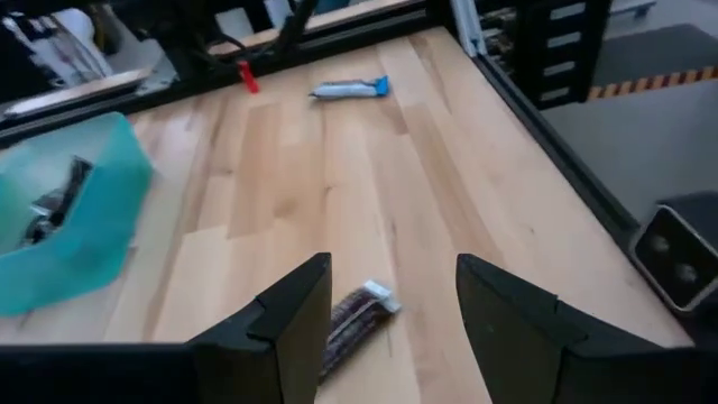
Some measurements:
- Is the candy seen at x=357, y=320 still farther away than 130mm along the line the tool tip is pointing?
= no
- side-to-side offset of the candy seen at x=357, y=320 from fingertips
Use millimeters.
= 13 to the left
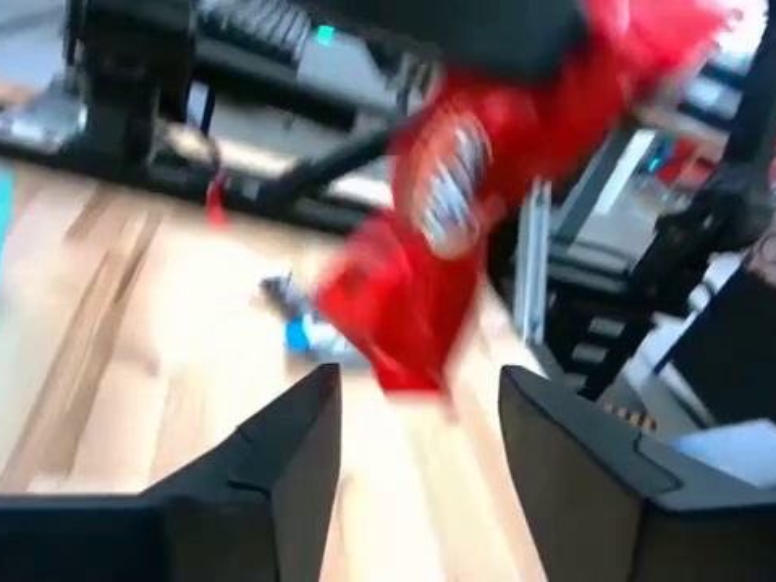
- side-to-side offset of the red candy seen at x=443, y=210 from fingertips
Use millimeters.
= 3 to the right
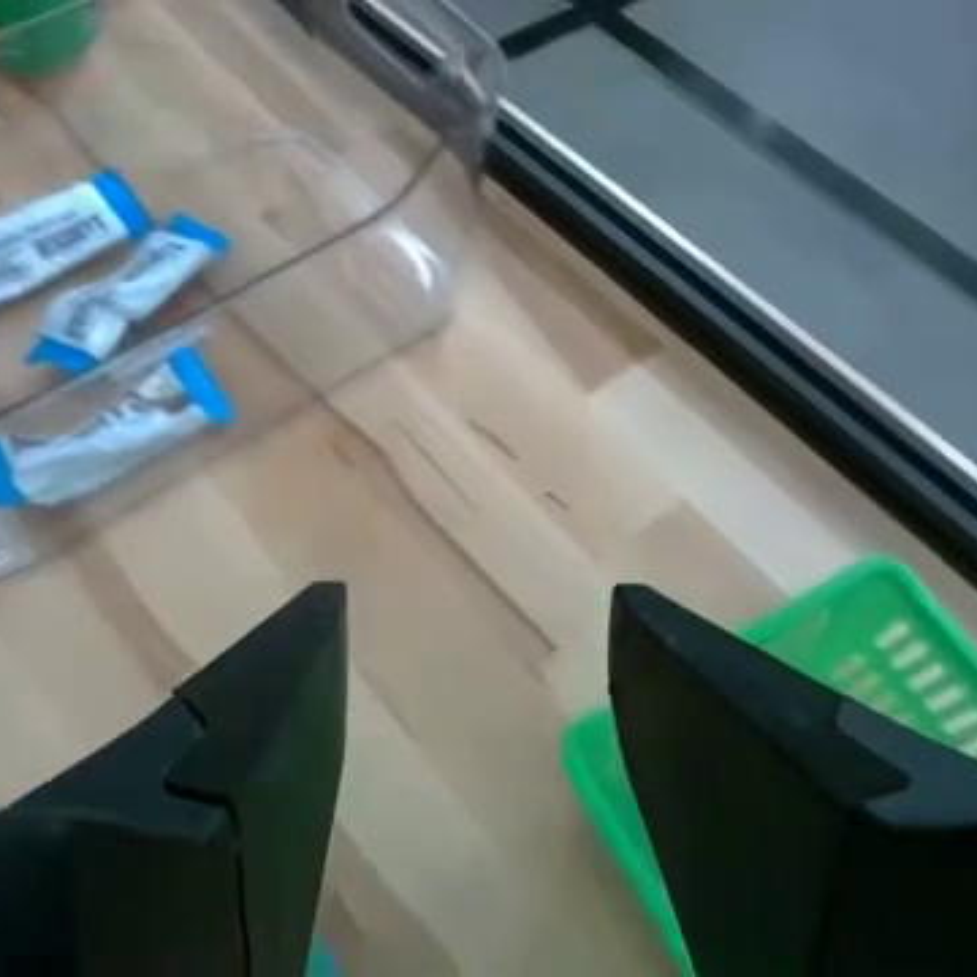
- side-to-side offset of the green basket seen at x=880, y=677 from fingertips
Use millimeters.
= 125 to the right
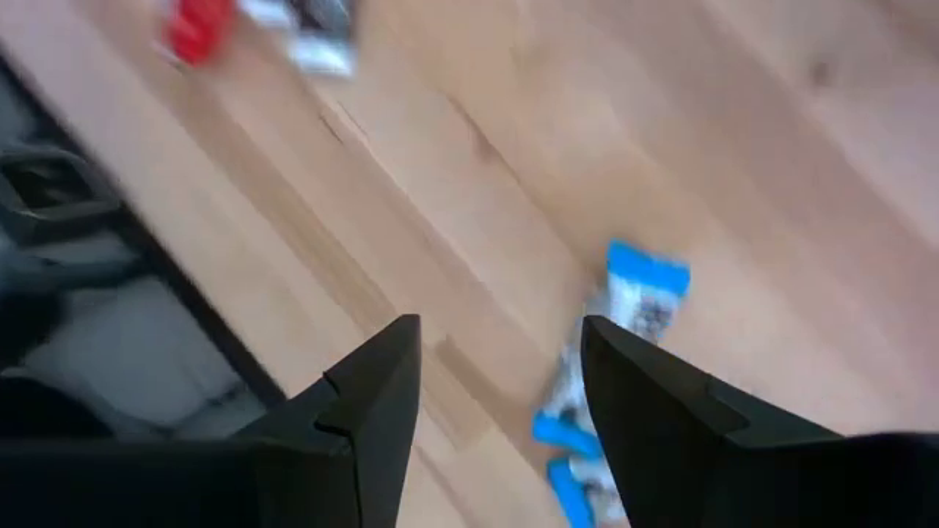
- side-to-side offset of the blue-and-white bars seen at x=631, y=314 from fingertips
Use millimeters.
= 52 to the right
